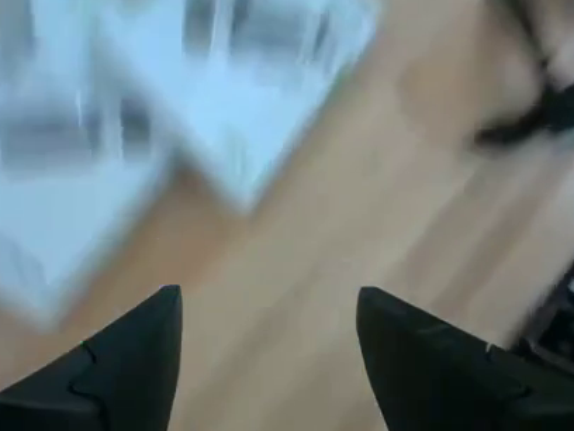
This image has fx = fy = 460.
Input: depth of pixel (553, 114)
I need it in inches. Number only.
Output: 12.0
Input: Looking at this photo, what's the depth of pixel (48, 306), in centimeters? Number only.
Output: 18.5
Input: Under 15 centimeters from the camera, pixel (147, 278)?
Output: nope
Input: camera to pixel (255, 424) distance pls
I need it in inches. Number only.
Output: 10.2
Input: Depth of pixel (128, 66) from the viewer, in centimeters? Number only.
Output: 15.5
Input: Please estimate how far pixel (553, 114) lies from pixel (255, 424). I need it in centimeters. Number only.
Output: 26.2
